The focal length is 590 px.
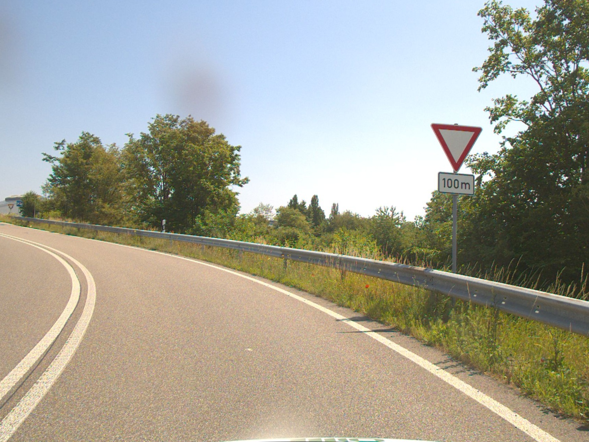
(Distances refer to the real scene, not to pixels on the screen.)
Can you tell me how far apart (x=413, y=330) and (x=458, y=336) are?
1.27 meters

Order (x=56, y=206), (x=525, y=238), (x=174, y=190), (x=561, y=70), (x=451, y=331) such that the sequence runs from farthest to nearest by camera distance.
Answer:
(x=56, y=206)
(x=174, y=190)
(x=561, y=70)
(x=525, y=238)
(x=451, y=331)

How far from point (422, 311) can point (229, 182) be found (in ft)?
97.8

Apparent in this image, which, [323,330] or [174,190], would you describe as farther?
[174,190]

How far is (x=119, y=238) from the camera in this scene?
32191 mm

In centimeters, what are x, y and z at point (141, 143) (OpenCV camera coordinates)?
(-1070, -517, 4166)

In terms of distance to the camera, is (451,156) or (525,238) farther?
(525,238)

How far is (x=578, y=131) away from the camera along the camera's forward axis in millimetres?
10216

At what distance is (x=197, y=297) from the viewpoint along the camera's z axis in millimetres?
11537

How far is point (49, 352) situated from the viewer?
6862mm

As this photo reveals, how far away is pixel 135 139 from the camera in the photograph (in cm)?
4312

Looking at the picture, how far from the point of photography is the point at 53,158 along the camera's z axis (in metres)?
54.7

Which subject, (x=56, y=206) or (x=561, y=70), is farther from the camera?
(x=56, y=206)

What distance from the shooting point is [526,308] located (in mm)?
6349

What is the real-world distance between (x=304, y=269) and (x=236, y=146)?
23649 millimetres

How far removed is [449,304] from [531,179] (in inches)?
153

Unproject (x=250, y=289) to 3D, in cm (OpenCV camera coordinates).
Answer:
(-96, 142, 1293)

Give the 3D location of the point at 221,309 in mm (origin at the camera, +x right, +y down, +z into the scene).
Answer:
(-1220, 1426, 10026)

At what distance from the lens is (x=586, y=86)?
11970 millimetres

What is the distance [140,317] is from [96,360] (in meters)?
2.81

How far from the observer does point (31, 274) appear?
15510 mm

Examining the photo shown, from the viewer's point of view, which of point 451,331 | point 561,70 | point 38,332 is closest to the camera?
point 451,331

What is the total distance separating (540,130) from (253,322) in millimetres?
6021
